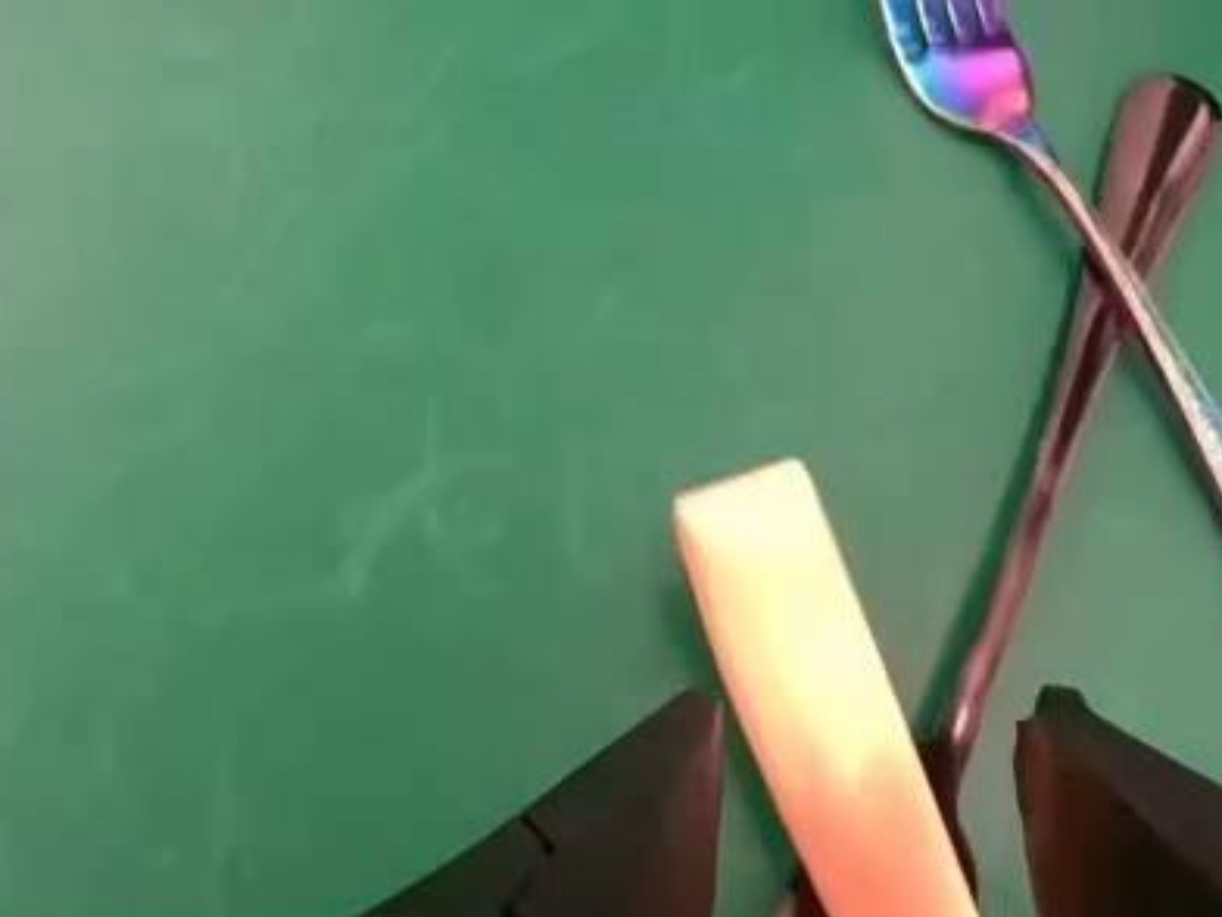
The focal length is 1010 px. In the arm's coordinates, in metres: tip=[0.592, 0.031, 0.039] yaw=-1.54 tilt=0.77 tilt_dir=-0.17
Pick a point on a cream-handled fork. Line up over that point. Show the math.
Cream-handled fork: at (837, 812)
Going straight down, the gripper lands at: (827, 766)
Error right in the picture ≈ 0.001 m
Error up in the picture ≈ -0.006 m
Picture right, in the arm's axes = (cos(yaw), sin(yaw)) = (cos(-1.54), sin(-1.54)) = (0.031, -1.000)
Picture up, in the arm's axes = (-sin(yaw), cos(yaw)) = (1.000, 0.031)
Move = error right × picture right + error up × picture up = 0.001 × (0.031, -1.000) + (-0.006) × (1.000, 0.031) = (-0.006, -0.001) m
Goal = tip + move = (0.592, 0.031) + (-0.006, -0.001) = (0.586, 0.030) m
Distance to move = √((-0.006)² + (-0.001)²) = 0.006 m
Lined up already (within 0.02 m)? 0.006 < 0.02, so yes
